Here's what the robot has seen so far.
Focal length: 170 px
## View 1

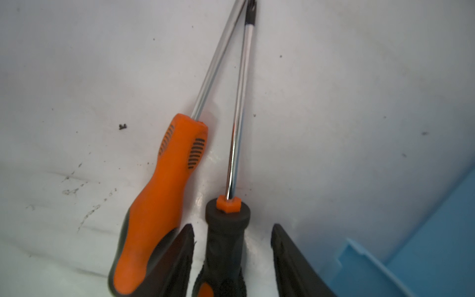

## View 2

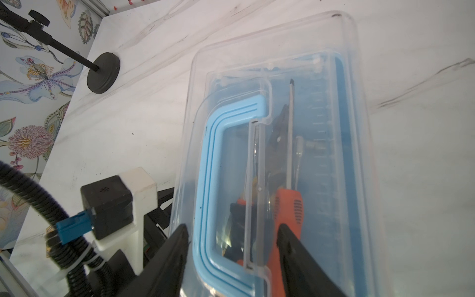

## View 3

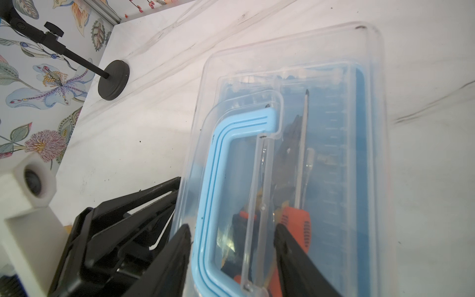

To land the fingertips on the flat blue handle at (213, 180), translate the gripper 0.5 in to the left, 0.1 in up and 1.6 in forward.
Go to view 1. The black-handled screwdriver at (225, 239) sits 0.4 in from the gripper's fingertips.
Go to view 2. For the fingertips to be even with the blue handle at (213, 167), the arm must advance 1.9 in.
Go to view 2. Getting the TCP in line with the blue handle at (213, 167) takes 0.5 in to the left and 0.4 in up.
